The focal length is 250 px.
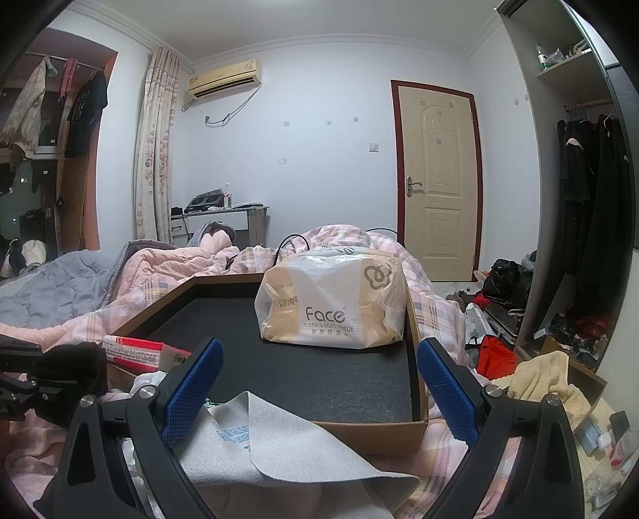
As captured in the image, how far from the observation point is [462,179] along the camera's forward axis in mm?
1969

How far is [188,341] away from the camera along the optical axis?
25.1 centimetres

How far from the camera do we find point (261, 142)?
6.802 feet

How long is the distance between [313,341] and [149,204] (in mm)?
2036

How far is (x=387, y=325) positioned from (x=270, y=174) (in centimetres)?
223.8

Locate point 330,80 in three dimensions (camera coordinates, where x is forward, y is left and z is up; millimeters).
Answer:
(1834, -131, 1866)

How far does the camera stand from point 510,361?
800 millimetres

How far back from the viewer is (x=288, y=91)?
1901 millimetres

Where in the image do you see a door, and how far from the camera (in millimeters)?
[437,180], 2009 millimeters

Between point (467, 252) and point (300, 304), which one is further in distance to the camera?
point (467, 252)

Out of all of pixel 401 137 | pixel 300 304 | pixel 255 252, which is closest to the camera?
pixel 300 304

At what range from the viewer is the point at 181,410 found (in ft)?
0.216

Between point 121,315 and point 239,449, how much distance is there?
299 millimetres

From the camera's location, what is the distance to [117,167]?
128.3cm

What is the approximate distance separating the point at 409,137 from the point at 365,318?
2315 millimetres

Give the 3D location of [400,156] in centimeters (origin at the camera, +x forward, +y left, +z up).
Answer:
(199.2, -76.7, 107.8)

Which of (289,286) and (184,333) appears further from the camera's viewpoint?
(184,333)

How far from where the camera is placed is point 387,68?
5.688 feet

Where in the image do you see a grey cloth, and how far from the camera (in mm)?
(280,451), 81 mm

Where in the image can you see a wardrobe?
(591, 200)
